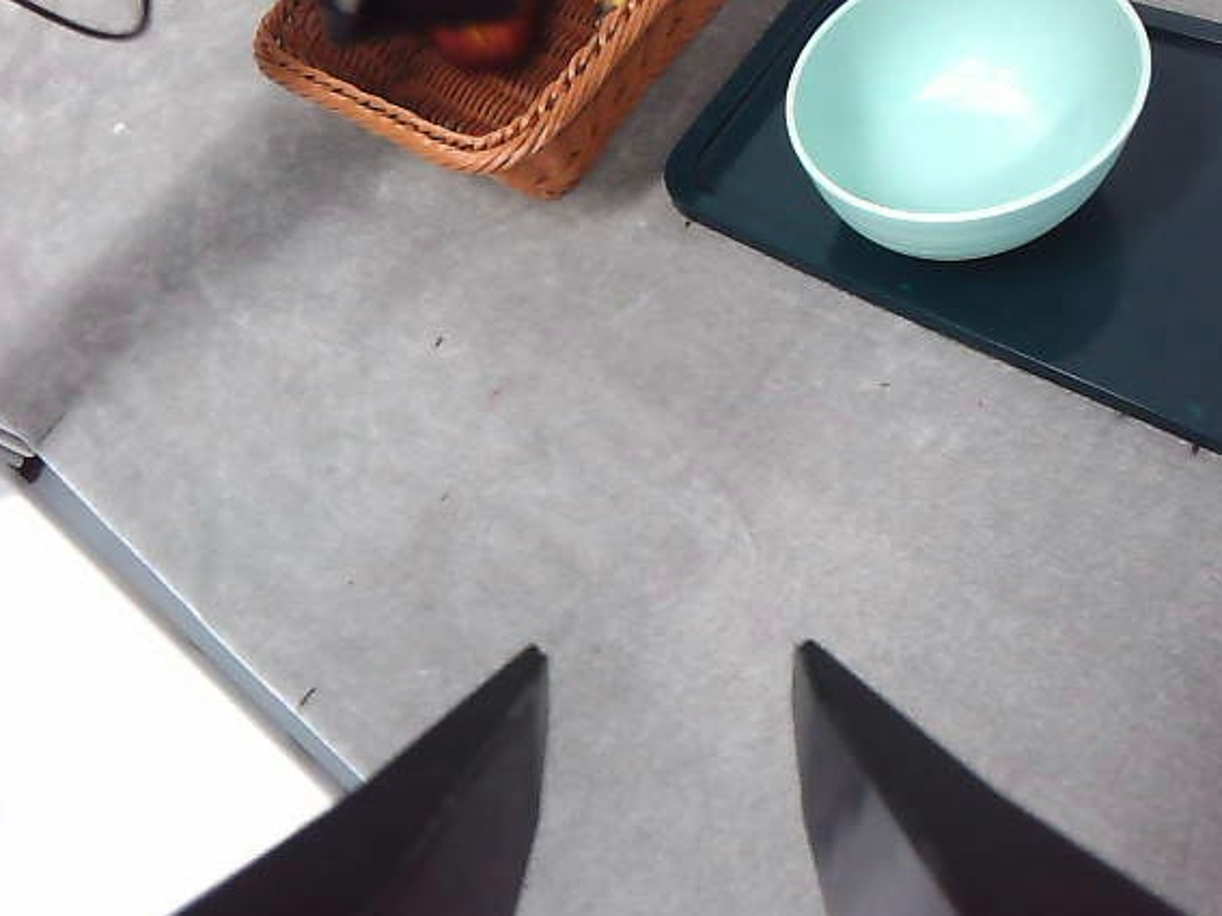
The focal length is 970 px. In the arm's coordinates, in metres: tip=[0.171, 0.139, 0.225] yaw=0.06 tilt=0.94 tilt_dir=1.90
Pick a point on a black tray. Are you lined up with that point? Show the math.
Black tray: at (1177, 304)
Going straight down, the gripper lands at: (889, 868)
Gap right in the image ~ 0.117 m
Gap up in the image ~ 0.175 m
Image right, in the arm's axes = (cos(yaw), sin(yaw)) = (cos(0.06), sin(0.06)) = (0.998, 0.060)
Image up, in the arm's axes = (-sin(yaw), cos(yaw)) = (-0.060, 0.998)
Move = gap right * image right + gap up * image up = 0.117 * (0.998, 0.060) + 0.175 * (-0.060, 0.998) = (0.106, 0.182) m
New position = tip + move = (0.171, 0.139) + (0.106, 0.182) = (0.277, 0.321) m
Distance to move = sqrt(0.106**2 + 0.182**2) = 0.211 m
Lined up (within 0.02 m)? 0.211 >= 0.02, so no
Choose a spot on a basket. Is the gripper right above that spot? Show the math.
Basket: at (531, 128)
Going straight down, the gripper lands at: (889, 868)
Gap right in the image ~ -0.102 m
Gap up in the image ~ 0.263 m
Image right, in the arm's axes = (cos(yaw), sin(yaw)) = (cos(0.06), sin(0.06)) = (0.998, 0.060)
Image up, in the arm's axes = (-sin(yaw), cos(yaw)) = (-0.060, 0.998)
Move = gap right * image right + gap up * image up = -0.102 * (0.998, 0.060) + 0.263 * (-0.060, 0.998) = (-0.118, 0.256) m
New position = tip + move = (0.171, 0.139) + (-0.118, 0.256) = (0.053, 0.395) m
Distance to move = sqrt((-0.118)**2 + 0.256**2) = 0.282 m
Lined up (within 0.02 m)? 0.282 >= 0.02, so no
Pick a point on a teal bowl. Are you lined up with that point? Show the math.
Teal bowl: at (966, 100)
Going straight down, the gripper lands at: (889, 868)
Gap right in the image ~ 0.062 m
Gap up in the image ~ 0.279 m
Image right, in the arm's axes = (cos(yaw), sin(yaw)) = (cos(0.06), sin(0.06)) = (0.998, 0.060)
Image up, in the arm's axes = (-sin(yaw), cos(yaw)) = (-0.060, 0.998)
Move = gap right * image right + gap up * image up = 0.062 * (0.998, 0.060) + 0.279 * (-0.060, 0.998) = (0.045, 0.282) m
New position = tip + move = (0.171, 0.139) + (0.045, 0.282) = (0.216, 0.421) m
Distance to move = sqrt(0.045**2 + 0.282**2) = 0.286 m
Lined up (within 0.02 m)? 0.286 >= 0.02, so no
